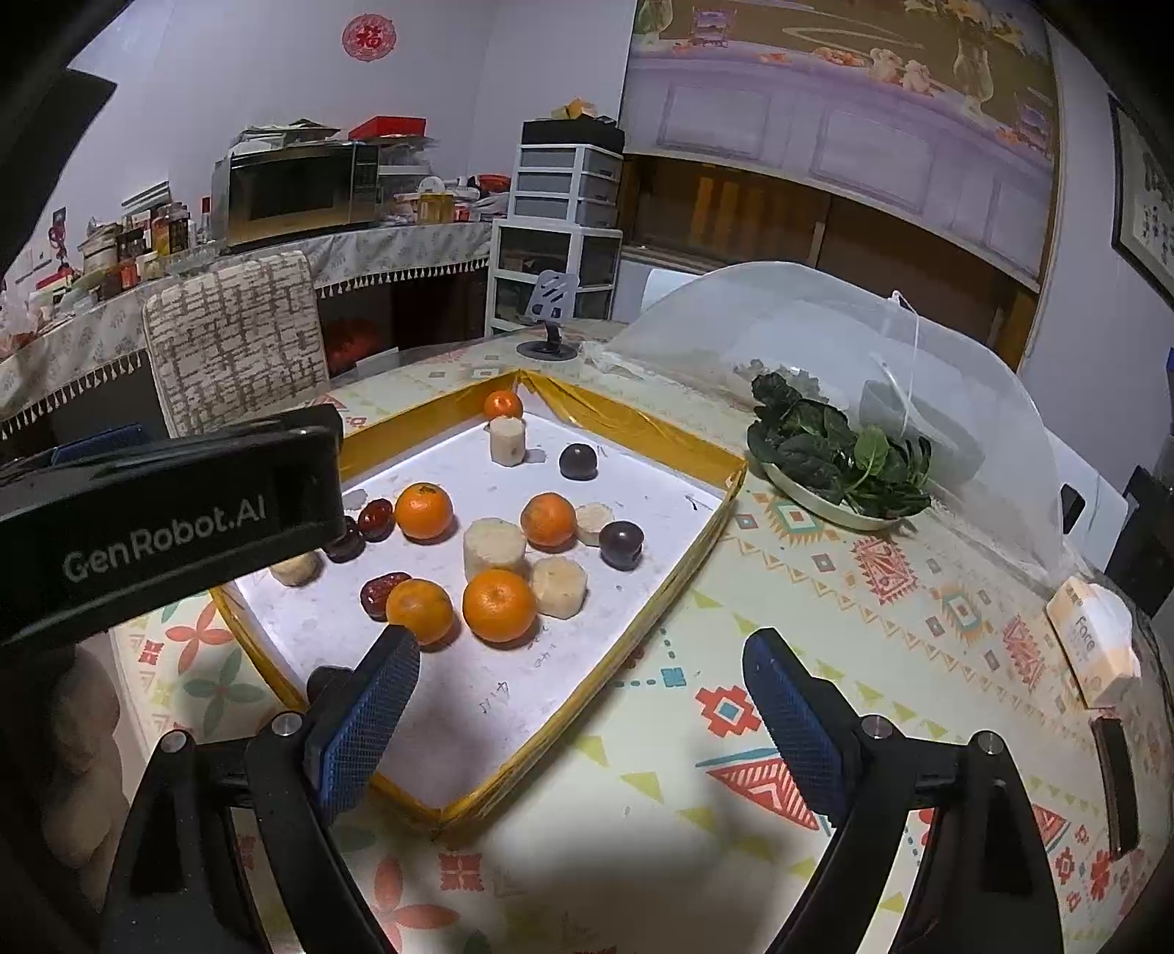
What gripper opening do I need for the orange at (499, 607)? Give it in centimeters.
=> about 3.4 cm
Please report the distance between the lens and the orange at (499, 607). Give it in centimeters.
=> about 20.5 cm
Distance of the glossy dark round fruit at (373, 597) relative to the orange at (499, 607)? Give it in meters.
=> about 0.069 m
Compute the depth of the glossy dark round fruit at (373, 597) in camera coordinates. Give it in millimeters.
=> about 211 mm
